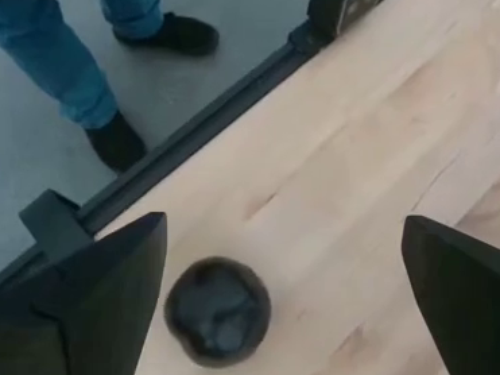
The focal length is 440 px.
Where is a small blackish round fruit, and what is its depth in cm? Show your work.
Pixel: (217, 309)
Endpoints: (181, 275), (255, 348)
Size in pixels = √((255 − 181)² + (348 − 275)²) = 104 px
Physical size ≈ 5.4 cm
Distance = focal length × physical size ÷ size in pixels = 440 × 5.4 ÷ 104 = 22.8 cm
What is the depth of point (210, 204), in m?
0.282
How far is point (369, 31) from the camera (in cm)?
32.4
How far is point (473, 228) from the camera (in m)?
0.282
